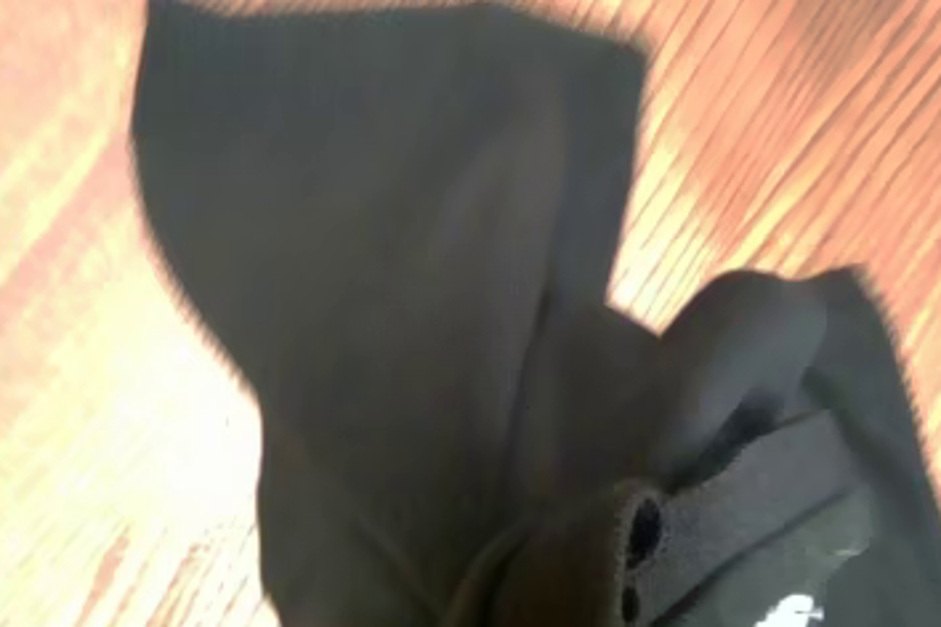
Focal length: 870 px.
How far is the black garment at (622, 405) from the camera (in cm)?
33.9
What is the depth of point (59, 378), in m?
0.319
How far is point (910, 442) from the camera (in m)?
0.341
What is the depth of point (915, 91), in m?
0.369
